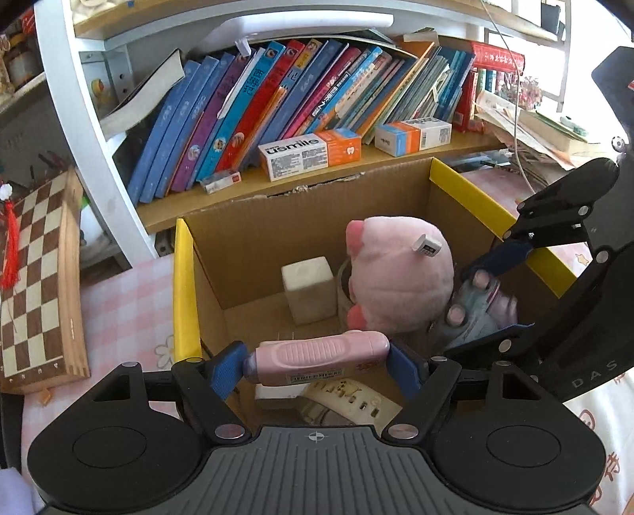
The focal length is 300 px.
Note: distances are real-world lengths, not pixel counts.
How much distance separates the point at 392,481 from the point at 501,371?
0.060 meters

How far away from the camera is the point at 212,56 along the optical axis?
304 millimetres

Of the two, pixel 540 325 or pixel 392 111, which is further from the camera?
pixel 392 111

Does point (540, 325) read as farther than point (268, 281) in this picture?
No

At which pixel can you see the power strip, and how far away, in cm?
[356, 400], 13.2 cm

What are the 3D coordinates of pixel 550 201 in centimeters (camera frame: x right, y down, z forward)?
(14.4, -4.4, 13.7)

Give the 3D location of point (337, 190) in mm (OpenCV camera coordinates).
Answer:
(16, -69, 240)

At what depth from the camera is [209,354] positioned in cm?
17.8

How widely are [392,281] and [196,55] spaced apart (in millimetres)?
391

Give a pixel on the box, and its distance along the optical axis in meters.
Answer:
(253, 234), 0.242 meters

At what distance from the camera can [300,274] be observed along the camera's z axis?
0.804 feet

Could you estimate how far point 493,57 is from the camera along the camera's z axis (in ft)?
1.429

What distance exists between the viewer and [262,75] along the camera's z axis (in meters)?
0.334

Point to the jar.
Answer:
[343,288]

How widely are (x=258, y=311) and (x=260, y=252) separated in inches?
2.54

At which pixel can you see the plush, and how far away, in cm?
(400, 277), 16.9 cm

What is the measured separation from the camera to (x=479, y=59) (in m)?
0.434

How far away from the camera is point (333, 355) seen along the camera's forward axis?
0.130 meters

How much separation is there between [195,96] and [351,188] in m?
0.267

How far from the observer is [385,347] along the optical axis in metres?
0.134

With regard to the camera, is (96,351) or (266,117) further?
(266,117)
